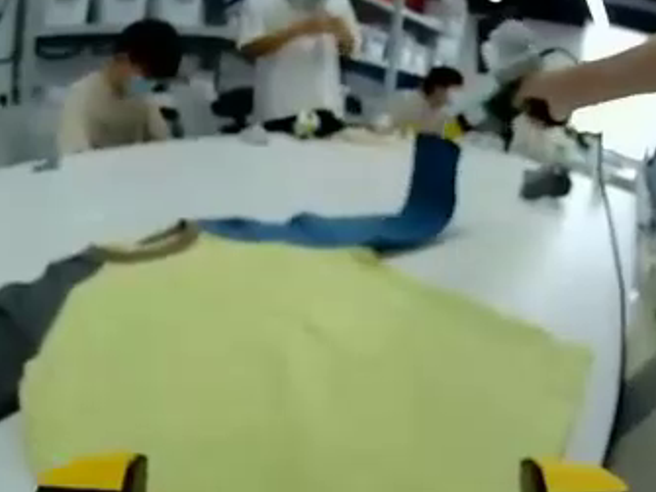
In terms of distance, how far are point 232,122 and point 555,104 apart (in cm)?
242.3

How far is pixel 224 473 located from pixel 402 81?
4247mm

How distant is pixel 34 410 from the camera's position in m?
0.19

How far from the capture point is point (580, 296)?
42.5 cm

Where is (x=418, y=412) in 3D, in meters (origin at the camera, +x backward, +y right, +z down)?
(-0.237, 0.055, 0.101)

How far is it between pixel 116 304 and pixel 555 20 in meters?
5.79

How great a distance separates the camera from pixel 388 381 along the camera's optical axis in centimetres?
26.3

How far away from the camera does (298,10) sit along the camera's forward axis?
1548mm

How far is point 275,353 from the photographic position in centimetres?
27.8

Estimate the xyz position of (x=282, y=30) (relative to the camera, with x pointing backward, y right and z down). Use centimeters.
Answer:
(-153.9, -18.2, -88.3)

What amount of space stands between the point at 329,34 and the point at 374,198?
1.21m

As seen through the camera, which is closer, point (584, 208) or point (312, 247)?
point (312, 247)

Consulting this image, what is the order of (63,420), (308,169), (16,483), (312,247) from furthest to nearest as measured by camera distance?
1. (308,169)
2. (312,247)
3. (63,420)
4. (16,483)

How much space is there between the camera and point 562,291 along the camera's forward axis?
0.43 m

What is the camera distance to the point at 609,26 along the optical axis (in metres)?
3.76

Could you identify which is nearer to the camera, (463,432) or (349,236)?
(463,432)

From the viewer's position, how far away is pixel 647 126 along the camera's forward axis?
374.5cm

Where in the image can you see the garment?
(300, 398)
